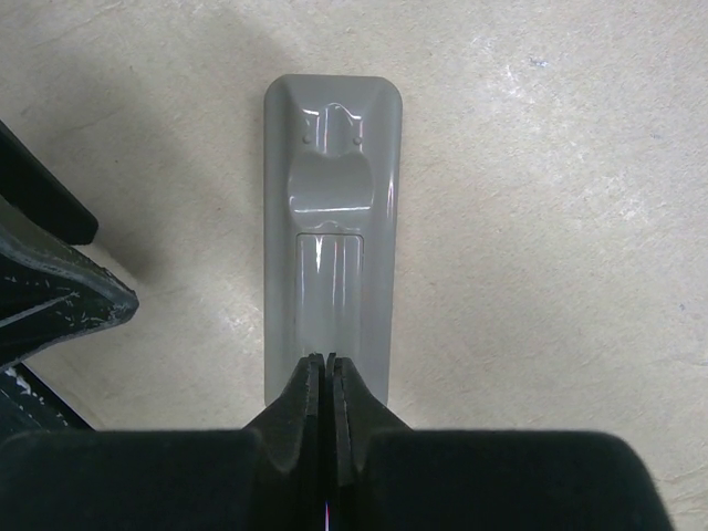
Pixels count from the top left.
Input: Please report the distance between the lens and the surface at [434, 297].
Output: 19.9 centimeters
Input: The surface at [330, 299]: less than 30 centimeters from camera? Return a boolean.
Output: true
Input: Identify the one closer to the camera: the surface at [386, 410] or the surface at [513, 271].
Output: the surface at [386, 410]
Input: How far away does the surface at [616, 357] sit from the point where this was shot?
Output: 20.8 centimeters
Input: Give me the depth of the surface at [320, 64].
Output: 18.1 centimeters
Input: How far from the camera would you say the surface at [227, 340] is?
Output: 19.9 centimeters
